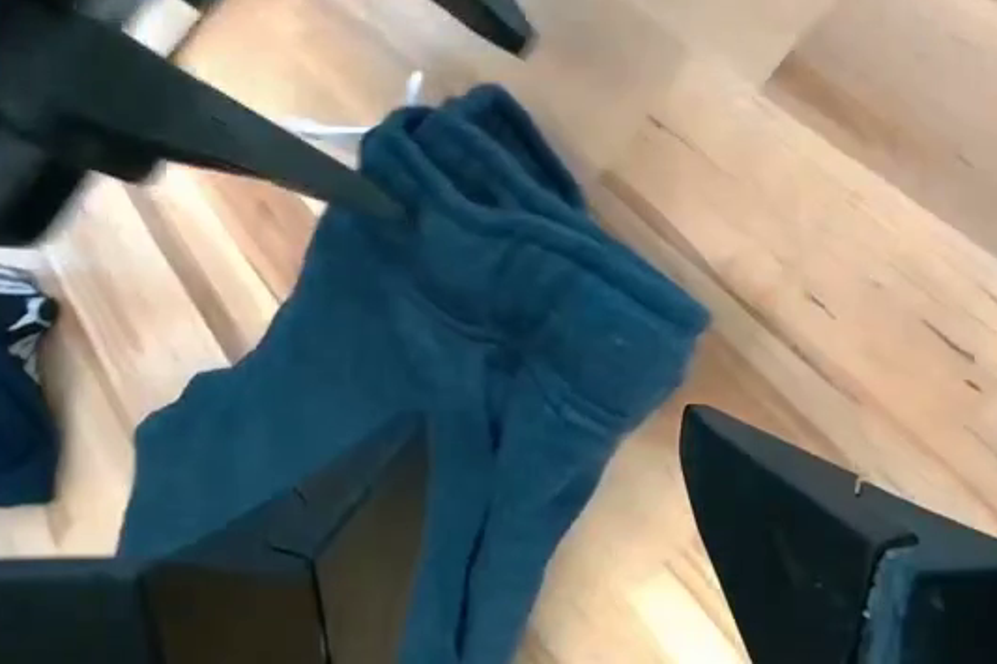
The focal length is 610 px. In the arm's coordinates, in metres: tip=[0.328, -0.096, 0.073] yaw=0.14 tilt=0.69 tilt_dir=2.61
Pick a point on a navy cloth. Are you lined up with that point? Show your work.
Navy cloth: at (472, 315)
Spot straight below the gripper: (626, 419)
Error right in the picture ≈ -0.038 m
Error up in the picture ≈ 0.025 m
Picture right, in the arm's axes = (cos(yaw), sin(yaw)) = (cos(0.14), sin(0.14)) = (0.990, 0.140)
Picture up, in the arm's axes = (-sin(yaw), cos(yaw)) = (-0.140, 0.990)
Move = error right × picture right + error up × picture up = -0.038 × (0.990, 0.140) + 0.025 × (-0.140, 0.990) = (-0.041, 0.019) m
Target = tip + move = (0.328, -0.096) + (-0.041, 0.019) = (0.287, -0.077) m
Length of the move = √((-0.041)² + 0.019²) = 0.045 m
Lined up (within 0.02 m)? 0.045 ≥ 0.02, so no
